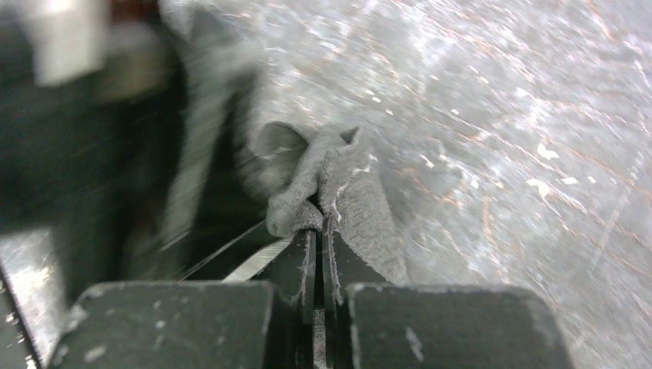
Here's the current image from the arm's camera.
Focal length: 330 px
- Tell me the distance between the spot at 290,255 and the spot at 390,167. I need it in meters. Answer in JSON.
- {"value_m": 0.145}
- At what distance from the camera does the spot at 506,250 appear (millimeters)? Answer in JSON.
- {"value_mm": 205}
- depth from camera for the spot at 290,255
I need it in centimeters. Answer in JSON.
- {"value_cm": 9.7}
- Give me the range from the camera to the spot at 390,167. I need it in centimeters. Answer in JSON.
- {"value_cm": 22.7}
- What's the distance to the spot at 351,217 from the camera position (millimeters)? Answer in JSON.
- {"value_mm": 162}
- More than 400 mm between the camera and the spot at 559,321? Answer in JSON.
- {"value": false}
